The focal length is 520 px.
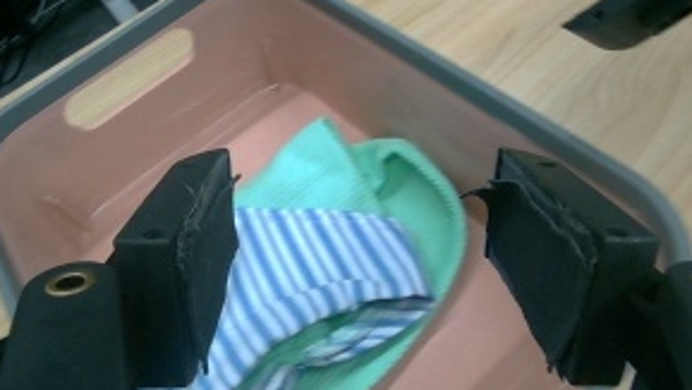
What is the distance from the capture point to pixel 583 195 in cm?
9.0

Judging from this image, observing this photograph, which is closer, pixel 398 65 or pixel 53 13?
pixel 398 65

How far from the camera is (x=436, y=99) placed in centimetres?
23.6

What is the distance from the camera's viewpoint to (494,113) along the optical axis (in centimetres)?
21.1

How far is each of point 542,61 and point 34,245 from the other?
30.8cm

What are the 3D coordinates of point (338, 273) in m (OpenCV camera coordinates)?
(-0.004, 0.037, 0.244)

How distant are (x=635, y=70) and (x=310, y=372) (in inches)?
10.03

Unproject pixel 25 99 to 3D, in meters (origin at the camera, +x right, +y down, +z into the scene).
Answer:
(-0.164, -0.049, 0.258)

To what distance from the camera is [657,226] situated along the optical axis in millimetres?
168

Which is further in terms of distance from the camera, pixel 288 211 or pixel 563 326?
pixel 288 211

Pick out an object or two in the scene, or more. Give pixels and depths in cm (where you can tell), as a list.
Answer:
- striped cloth [319, 269]: 24.7 cm
- bin [104, 99]

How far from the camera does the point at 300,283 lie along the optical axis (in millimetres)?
244

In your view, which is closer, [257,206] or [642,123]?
[257,206]

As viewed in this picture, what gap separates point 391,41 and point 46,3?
1829 millimetres

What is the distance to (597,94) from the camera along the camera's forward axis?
30.8 centimetres

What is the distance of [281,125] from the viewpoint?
331 millimetres

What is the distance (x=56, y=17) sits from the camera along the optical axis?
65.00 inches
